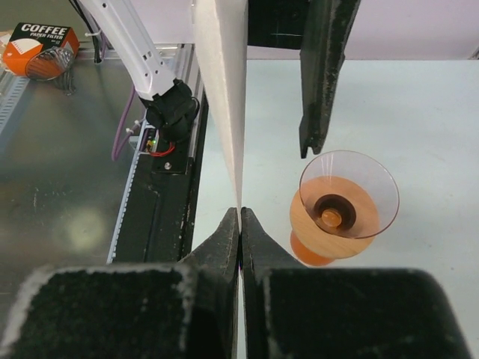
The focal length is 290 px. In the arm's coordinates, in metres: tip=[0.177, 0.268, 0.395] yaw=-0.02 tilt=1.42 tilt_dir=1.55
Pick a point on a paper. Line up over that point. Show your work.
Paper: at (220, 20)
Where the gripper would land: (245, 308)
Error right in the image ~ -0.005 m
Error up in the image ~ 0.037 m
Image right, in the arm's axes = (cos(yaw), sin(yaw)) = (cos(-0.02), sin(-0.02)) = (1.000, -0.020)
Image up, in the arm's axes = (-sin(yaw), cos(yaw)) = (0.020, 1.000)
Move = error right * image right + error up * image up = -0.005 * (1.000, -0.020) + 0.037 * (0.020, 1.000) = (-0.004, 0.037) m
Target = tip + move = (0.177, 0.268) + (-0.004, 0.037) = (0.173, 0.305) m
Length of the move = sqrt((-0.004)**2 + 0.037**2) = 0.037 m
Lined up before moving (within 0.02 m)? 0.037 >= 0.02, so no
